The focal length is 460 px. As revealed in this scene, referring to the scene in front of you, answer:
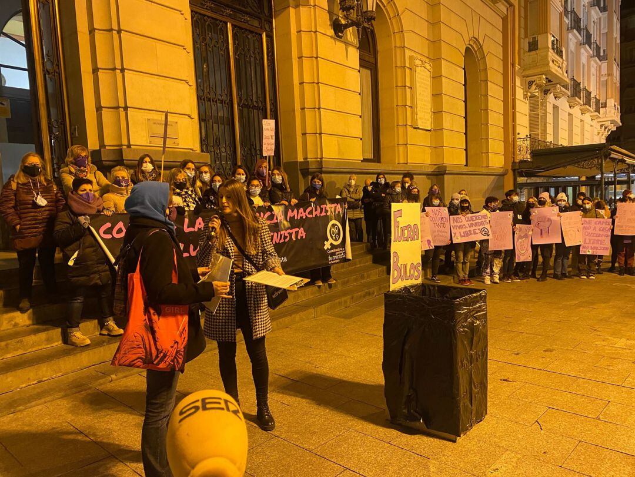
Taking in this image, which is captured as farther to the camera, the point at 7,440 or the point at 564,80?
the point at 564,80

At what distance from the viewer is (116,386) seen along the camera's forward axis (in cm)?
476

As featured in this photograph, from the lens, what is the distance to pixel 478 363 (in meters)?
3.61

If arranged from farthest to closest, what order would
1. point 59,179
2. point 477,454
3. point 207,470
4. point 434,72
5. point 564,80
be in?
point 564,80, point 434,72, point 59,179, point 477,454, point 207,470

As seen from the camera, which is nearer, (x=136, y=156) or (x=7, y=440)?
(x=7, y=440)

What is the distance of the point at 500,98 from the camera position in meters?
21.5

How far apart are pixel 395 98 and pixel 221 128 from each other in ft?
22.2

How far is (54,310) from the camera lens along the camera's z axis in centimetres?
565

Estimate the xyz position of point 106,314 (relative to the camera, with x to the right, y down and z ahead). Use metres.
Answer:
(-2.63, 0.95, 5.69)

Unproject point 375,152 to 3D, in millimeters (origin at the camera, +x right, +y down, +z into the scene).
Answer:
(2017, -3000, 15930)

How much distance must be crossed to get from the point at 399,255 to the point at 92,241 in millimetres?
3633

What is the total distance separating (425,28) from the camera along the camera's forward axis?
16125 mm

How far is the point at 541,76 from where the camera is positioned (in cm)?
2295

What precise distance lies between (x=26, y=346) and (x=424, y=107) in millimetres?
14287

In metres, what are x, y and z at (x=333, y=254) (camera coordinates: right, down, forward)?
(0.30, 0.29, 8.57)

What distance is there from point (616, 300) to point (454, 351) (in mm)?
6289

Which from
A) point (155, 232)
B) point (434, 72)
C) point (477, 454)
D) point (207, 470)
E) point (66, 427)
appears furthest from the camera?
point (434, 72)

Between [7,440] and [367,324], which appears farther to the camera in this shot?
[367,324]

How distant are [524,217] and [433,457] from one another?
8223 millimetres

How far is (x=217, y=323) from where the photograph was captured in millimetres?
3717

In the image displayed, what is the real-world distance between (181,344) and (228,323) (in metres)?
1.01

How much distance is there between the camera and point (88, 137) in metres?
8.07

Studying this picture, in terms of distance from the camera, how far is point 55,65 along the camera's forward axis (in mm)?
8250
